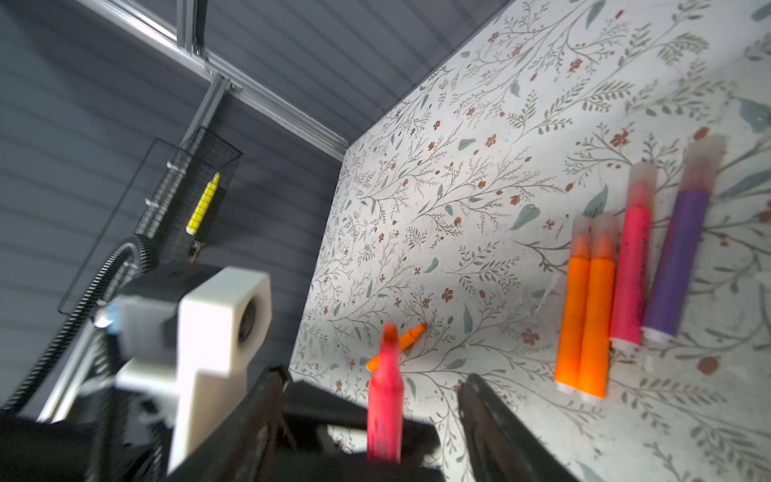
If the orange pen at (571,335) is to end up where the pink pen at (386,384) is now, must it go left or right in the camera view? Left
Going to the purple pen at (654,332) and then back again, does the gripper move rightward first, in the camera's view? Yes
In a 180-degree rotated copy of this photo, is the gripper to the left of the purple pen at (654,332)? No
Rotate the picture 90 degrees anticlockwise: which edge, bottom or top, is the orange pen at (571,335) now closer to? Top
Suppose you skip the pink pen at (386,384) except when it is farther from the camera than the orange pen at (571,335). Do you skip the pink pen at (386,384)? Yes
